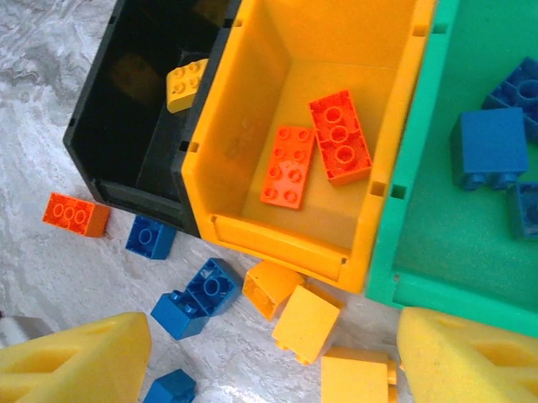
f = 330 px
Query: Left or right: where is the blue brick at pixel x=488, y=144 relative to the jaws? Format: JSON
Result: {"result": "right"}
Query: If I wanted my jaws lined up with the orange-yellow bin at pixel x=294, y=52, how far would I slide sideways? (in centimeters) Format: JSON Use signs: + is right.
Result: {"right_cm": 2.0}
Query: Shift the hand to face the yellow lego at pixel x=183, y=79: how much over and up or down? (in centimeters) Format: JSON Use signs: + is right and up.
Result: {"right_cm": -7.9, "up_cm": 4.6}
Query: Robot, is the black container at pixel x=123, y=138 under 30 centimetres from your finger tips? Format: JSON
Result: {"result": true}
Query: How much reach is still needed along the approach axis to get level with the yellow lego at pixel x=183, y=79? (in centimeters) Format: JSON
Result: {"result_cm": 24.8}
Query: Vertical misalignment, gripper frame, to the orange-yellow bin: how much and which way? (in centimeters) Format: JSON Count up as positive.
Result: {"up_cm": 6.9}
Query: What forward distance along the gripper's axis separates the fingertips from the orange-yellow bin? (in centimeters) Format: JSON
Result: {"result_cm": 22.7}
